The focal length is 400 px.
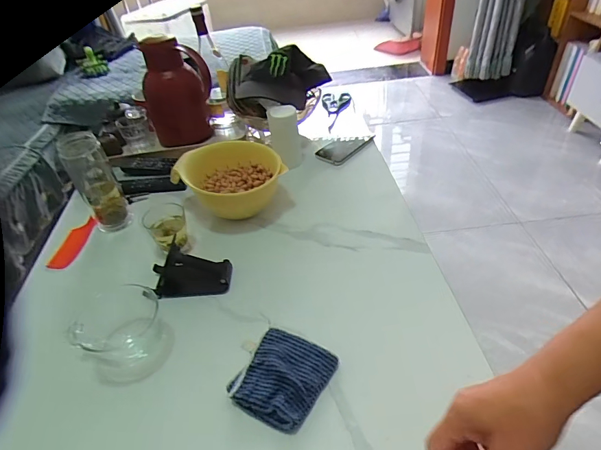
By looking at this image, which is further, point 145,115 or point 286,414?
point 145,115

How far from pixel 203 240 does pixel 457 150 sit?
1.554 m

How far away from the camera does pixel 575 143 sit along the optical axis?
1.822 metres

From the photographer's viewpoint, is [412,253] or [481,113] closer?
[412,253]

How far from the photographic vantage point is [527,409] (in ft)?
0.947

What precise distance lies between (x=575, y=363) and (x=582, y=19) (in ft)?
7.250

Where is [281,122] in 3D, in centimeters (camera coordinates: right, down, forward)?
(-4.0, -21.6, 83.4)

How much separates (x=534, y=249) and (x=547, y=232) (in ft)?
0.378

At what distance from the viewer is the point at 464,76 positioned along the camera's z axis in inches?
93.14

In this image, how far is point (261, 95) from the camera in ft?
2.819

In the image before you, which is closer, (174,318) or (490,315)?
(174,318)

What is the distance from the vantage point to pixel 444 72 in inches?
101.42

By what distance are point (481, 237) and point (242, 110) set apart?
960 millimetres

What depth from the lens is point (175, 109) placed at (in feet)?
3.289

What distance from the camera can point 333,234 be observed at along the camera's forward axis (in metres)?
0.717

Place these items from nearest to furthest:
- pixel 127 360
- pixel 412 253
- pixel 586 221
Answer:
pixel 127 360 < pixel 412 253 < pixel 586 221

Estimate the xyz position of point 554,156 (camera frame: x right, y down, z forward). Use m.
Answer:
(1.142, -0.310, 1.779)

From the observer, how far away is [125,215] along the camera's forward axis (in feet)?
2.621

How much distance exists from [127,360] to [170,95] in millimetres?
660

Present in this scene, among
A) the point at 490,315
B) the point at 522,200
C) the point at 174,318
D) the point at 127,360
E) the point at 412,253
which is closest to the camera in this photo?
the point at 127,360

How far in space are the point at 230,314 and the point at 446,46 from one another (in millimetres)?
2379

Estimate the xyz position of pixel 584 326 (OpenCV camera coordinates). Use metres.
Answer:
(0.207, 0.074, 0.289)

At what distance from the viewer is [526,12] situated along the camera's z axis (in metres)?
2.096
